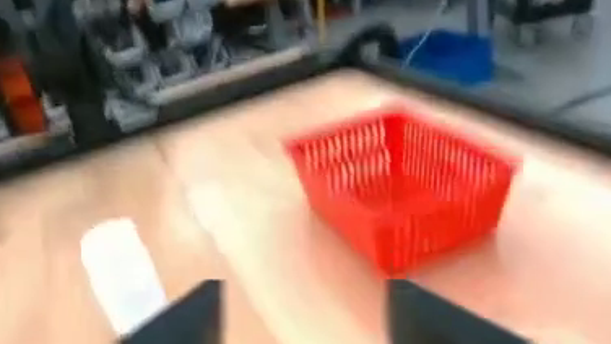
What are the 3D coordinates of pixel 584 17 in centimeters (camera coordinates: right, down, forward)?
(169.3, -94.1, 346.0)

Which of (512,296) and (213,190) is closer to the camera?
(512,296)

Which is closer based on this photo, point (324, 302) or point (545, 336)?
point (545, 336)

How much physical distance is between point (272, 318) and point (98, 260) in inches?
4.57

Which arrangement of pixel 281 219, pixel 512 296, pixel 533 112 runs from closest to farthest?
1. pixel 512 296
2. pixel 281 219
3. pixel 533 112

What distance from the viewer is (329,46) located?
803mm

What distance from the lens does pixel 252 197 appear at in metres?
0.484

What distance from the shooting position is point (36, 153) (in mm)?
632

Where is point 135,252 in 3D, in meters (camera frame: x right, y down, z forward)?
(-0.107, 0.050, 0.316)

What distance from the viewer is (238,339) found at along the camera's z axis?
1.048ft

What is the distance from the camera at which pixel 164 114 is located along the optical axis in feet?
2.271

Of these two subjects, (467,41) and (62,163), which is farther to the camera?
(467,41)

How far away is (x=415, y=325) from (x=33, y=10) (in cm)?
48.1

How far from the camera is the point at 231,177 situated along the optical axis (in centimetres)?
52.8

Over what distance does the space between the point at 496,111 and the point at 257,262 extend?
296 mm

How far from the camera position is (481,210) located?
356 millimetres

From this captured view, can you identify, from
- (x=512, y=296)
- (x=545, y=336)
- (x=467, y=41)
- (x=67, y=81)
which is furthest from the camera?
(x=467, y=41)

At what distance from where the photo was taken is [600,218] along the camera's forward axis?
14.78 inches

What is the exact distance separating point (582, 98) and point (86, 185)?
257.6cm

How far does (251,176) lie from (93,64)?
26.7 cm

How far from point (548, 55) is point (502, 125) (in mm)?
3005

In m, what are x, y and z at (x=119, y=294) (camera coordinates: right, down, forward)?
(-0.117, 0.077, 0.313)

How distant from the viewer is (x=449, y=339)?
0.079m
